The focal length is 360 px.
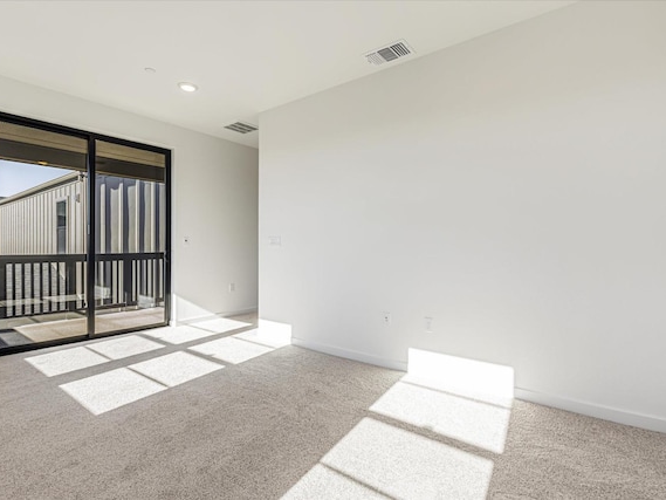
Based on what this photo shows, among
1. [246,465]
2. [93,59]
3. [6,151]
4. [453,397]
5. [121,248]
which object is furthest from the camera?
[121,248]

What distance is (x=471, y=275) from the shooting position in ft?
9.02

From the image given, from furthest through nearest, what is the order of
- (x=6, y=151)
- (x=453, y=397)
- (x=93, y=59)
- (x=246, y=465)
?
1. (x=6, y=151)
2. (x=93, y=59)
3. (x=453, y=397)
4. (x=246, y=465)

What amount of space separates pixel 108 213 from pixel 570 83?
4803 millimetres

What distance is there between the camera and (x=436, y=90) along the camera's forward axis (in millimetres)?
2930

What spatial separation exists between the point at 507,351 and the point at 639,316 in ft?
2.70

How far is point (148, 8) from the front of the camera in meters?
2.44

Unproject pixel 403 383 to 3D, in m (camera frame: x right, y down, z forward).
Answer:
(0.57, 1.08, 2.87)

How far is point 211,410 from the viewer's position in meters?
2.43

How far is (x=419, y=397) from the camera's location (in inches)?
102

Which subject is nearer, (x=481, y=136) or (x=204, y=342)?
(x=481, y=136)

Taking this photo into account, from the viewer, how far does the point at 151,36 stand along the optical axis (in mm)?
2768

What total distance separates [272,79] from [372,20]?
4.15 ft

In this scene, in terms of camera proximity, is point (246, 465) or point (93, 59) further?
point (93, 59)

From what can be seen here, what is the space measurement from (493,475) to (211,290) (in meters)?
4.43

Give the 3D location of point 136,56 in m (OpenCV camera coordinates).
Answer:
(-1.66, -1.63, 3.07)

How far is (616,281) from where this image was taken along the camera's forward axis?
218 cm

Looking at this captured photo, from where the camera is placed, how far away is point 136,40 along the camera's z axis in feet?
9.23

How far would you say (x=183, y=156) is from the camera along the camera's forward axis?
495 cm

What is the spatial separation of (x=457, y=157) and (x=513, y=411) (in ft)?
6.19

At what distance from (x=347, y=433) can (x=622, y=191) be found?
2.24m

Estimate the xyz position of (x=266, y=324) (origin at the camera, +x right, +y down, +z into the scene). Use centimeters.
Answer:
(-79, 89, 425)

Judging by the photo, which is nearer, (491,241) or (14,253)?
(491,241)
